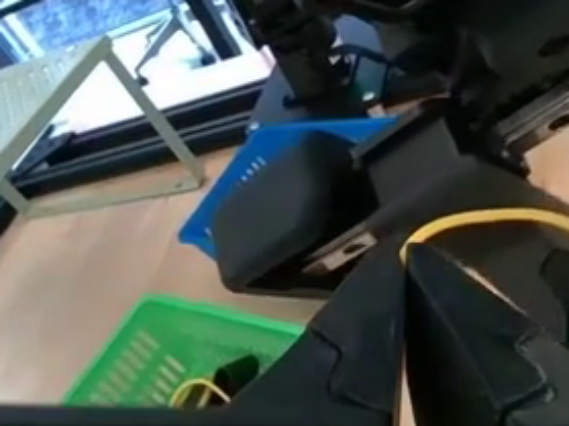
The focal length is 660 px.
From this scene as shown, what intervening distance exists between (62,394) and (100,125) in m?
0.35

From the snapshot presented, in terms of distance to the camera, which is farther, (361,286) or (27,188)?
(27,188)

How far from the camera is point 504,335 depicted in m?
0.07

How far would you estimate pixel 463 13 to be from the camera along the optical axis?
0.13 meters

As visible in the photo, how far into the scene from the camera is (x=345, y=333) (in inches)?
2.91

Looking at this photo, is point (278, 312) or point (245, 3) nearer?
point (278, 312)

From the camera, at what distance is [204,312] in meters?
0.38

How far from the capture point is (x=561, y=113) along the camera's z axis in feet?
0.47

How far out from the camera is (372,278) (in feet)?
0.30

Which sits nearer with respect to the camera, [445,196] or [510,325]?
[510,325]

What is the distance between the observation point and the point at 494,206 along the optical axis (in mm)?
138

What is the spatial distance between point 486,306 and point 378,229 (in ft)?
0.23

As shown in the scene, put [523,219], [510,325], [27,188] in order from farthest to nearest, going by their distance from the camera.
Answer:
[27,188] → [523,219] → [510,325]

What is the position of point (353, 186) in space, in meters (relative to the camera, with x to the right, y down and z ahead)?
(0.017, -0.007, 0.161)

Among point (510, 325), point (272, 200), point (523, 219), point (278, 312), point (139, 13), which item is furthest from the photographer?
point (139, 13)

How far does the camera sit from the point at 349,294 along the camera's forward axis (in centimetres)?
8.5

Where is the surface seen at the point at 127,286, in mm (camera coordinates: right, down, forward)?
(-123, 57, 539)

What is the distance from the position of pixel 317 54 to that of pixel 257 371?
27.1 cm

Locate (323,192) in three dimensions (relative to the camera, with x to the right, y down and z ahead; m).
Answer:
(0.009, -0.005, 0.157)

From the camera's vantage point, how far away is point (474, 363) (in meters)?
0.07

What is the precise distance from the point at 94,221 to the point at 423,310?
23.10 inches

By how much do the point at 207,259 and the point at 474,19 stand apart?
403mm
